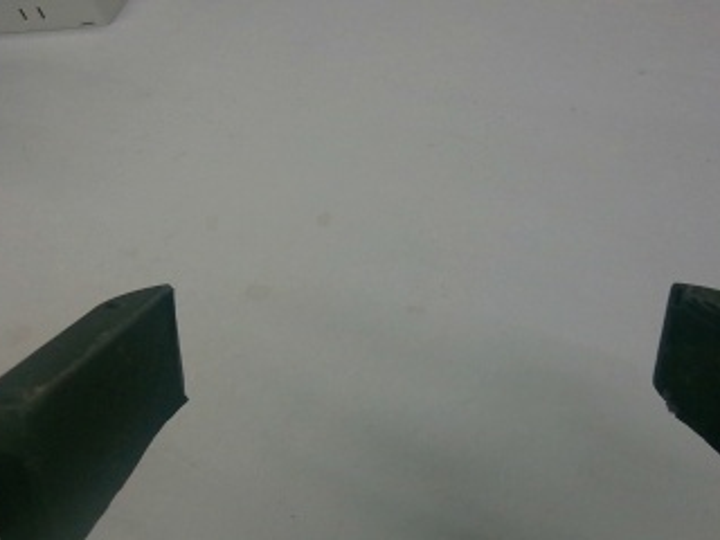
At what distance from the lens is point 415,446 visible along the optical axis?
0.140 meters

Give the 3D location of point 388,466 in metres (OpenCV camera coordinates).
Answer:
(0.008, 0.055, 0.137)

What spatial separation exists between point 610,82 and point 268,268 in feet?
0.657

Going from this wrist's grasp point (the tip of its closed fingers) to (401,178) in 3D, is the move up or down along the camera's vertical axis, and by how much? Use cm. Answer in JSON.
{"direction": "up", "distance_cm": 4.7}

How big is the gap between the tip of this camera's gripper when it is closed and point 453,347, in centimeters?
5.5

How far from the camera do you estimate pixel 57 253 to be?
8.14 inches

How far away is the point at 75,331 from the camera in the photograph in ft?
0.245

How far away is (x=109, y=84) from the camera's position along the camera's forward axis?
11.88 inches

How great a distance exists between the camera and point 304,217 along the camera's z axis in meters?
0.206

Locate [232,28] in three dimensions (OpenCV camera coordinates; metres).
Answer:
(-0.088, -0.169, 0.341)

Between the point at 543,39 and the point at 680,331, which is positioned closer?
the point at 680,331

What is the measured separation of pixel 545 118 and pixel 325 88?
0.119m

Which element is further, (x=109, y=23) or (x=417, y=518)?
(x=109, y=23)

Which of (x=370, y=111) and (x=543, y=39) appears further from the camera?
(x=543, y=39)

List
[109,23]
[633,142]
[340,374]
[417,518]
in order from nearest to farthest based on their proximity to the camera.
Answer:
[417,518], [340,374], [633,142], [109,23]

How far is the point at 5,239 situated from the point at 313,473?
17.7 centimetres

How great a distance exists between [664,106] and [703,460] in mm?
173

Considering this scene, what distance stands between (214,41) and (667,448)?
33.6cm

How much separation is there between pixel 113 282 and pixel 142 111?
12.8 centimetres

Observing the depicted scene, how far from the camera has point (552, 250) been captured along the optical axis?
0.594 ft

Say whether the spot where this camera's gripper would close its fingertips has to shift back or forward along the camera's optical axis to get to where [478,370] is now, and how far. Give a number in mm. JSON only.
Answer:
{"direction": "forward", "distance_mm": 41}

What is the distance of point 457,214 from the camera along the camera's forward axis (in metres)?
0.198

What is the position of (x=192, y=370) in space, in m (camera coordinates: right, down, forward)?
(-0.056, 0.033, 0.164)

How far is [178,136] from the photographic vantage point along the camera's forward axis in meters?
0.256

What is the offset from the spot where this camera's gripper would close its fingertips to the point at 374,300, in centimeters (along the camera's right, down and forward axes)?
(-0.6, 0.4, 6.2)

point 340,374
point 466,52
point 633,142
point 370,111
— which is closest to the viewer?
point 340,374

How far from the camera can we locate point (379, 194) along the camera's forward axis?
21.0cm
